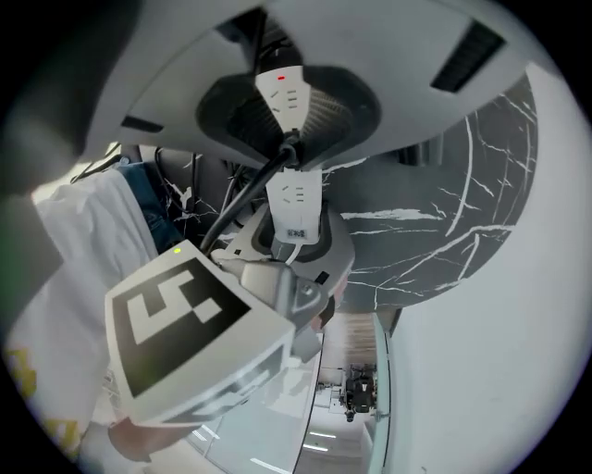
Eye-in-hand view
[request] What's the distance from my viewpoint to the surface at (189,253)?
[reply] The camera is 8.7 cm from the surface at (189,253).
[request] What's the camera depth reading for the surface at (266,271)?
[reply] That's 7.7 cm.
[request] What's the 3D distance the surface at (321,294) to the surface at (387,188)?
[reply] Somewhere around 13.8 cm.
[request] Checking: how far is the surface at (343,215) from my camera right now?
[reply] It's 16.8 cm away.
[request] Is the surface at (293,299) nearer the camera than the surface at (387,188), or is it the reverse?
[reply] the surface at (293,299)
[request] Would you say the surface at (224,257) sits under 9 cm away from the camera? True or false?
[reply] False.
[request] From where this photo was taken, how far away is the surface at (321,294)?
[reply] Roughly 9.3 cm.
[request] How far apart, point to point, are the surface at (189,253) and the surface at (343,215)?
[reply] I get 16.5 cm.
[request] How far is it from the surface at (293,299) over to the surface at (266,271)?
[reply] I'd say 2.5 cm.
